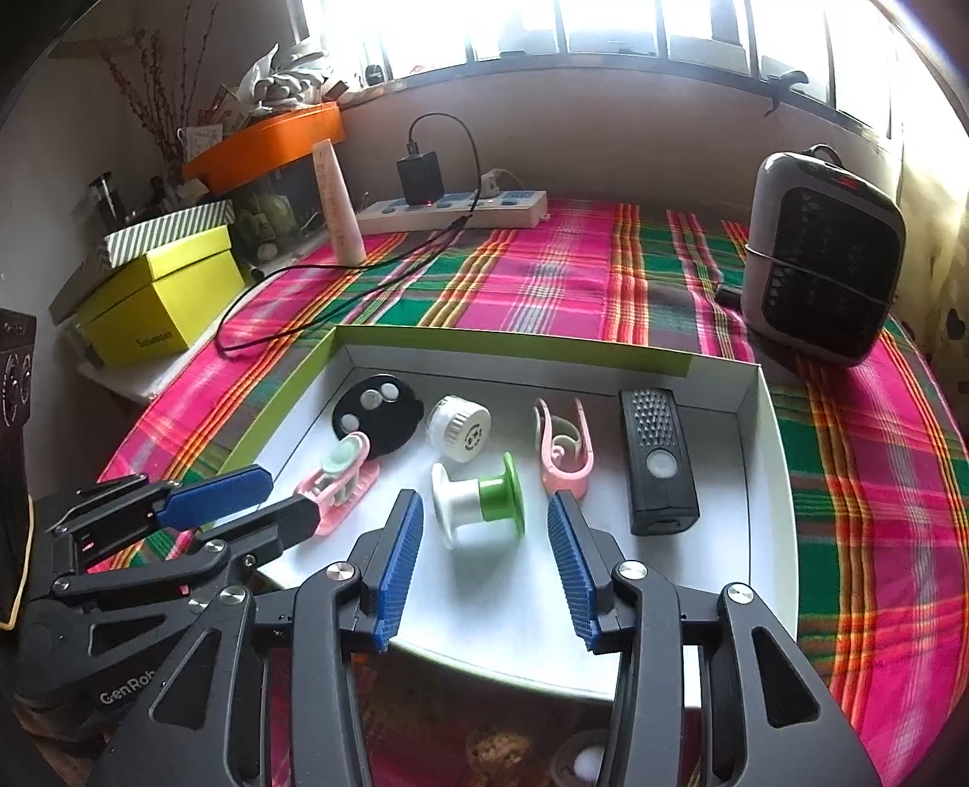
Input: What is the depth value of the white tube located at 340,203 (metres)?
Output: around 0.322 metres
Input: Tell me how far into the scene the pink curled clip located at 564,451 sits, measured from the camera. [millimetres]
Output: around 151 millimetres
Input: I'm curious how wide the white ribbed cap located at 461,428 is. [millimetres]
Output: around 30 millimetres
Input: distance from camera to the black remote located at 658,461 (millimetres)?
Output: around 134 millimetres
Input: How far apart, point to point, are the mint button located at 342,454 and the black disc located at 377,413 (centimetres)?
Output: around 2.8 centimetres
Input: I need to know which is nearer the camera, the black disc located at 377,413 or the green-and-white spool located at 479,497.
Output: the green-and-white spool
